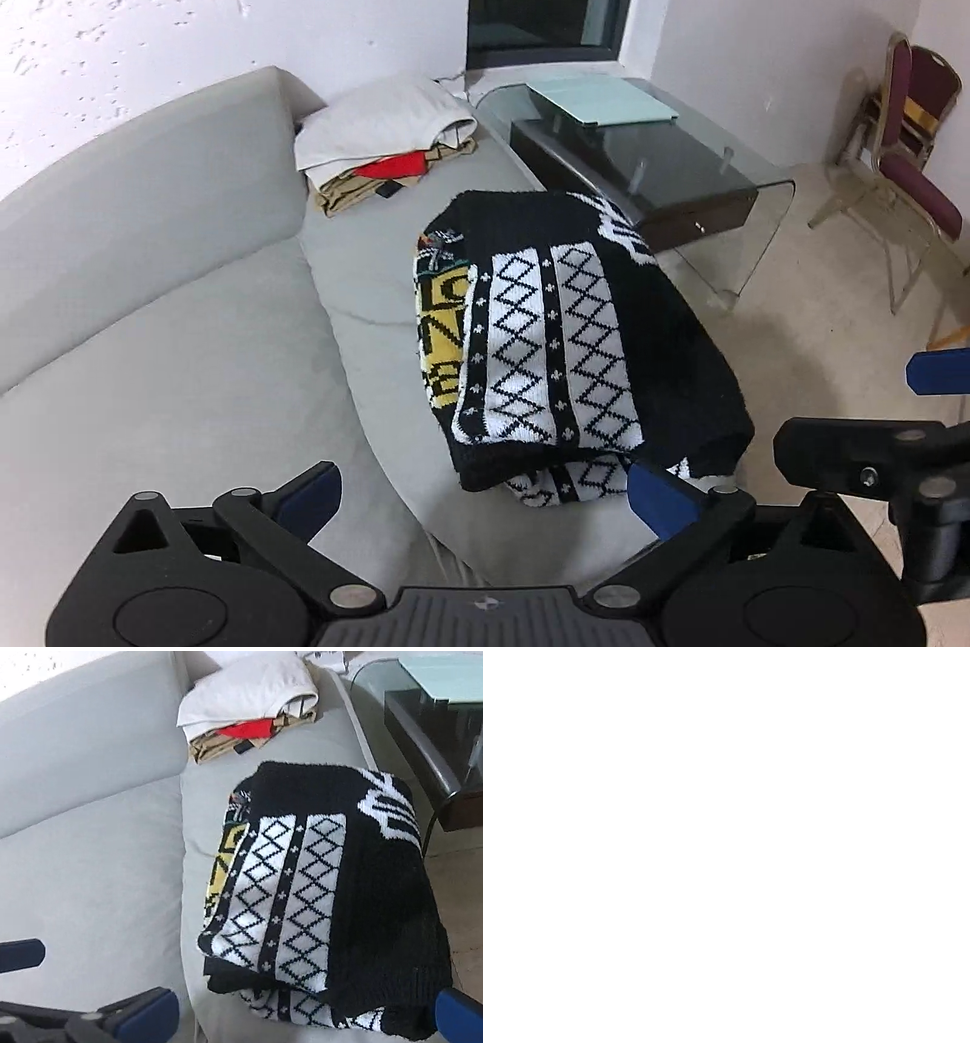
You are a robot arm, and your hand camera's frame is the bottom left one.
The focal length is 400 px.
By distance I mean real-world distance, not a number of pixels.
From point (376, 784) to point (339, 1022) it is 24.9cm.
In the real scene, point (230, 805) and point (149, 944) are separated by 21.9cm, point to point.
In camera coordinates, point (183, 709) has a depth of 65.8cm.
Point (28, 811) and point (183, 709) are 40.2cm apart.
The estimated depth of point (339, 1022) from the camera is 33.2cm.
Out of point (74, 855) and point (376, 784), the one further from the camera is point (74, 855).
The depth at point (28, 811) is 77.3cm.
